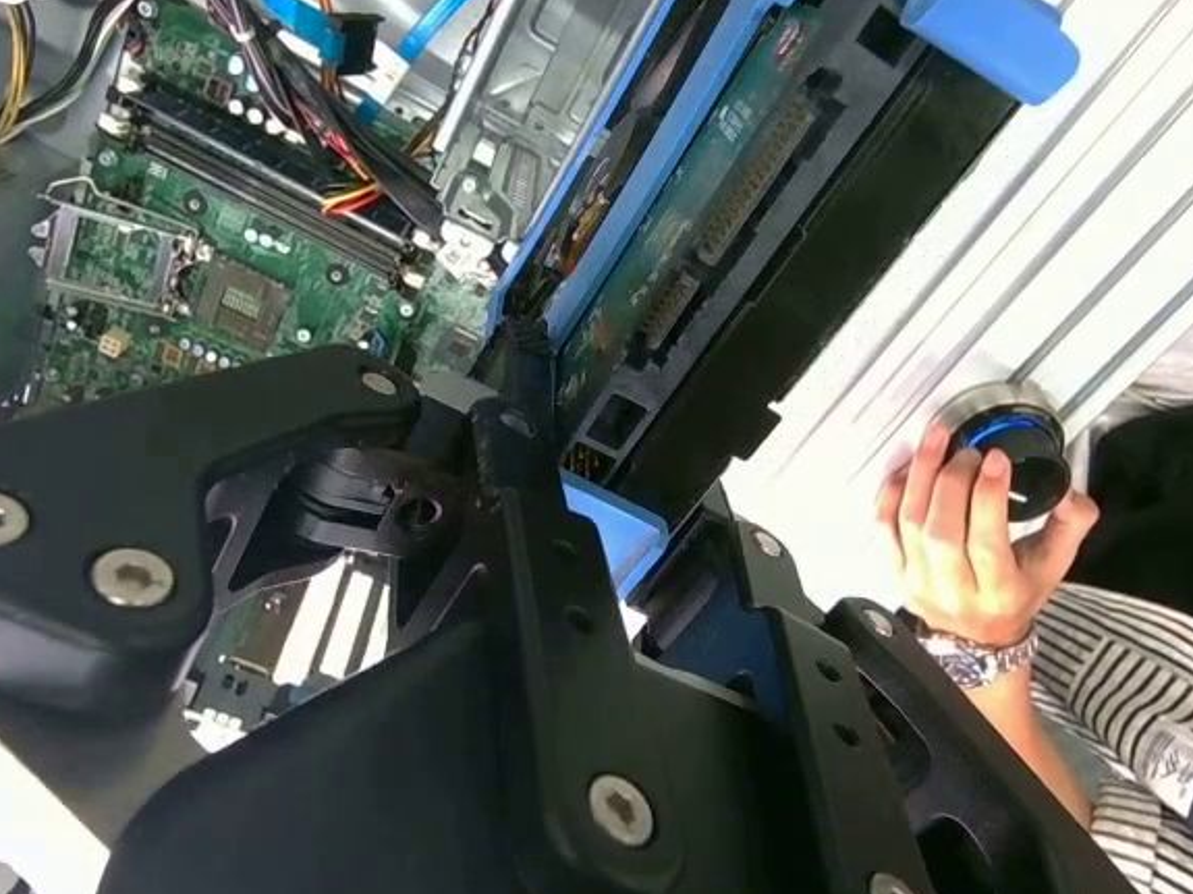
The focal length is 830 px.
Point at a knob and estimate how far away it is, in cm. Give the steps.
Location: (1011, 420)
Edges: (963, 394), (1063, 494)
Size in the image = sqrt((1063 - 963)^2 + (494 - 394)^2) = 141 px
Physical size: about 7.3 cm
Depth = focal length * physical size / size in the image = 830 * 7.3 / 141 = 43.0 cm
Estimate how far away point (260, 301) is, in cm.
42.5
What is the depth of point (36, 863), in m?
0.061
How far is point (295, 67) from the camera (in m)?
0.317
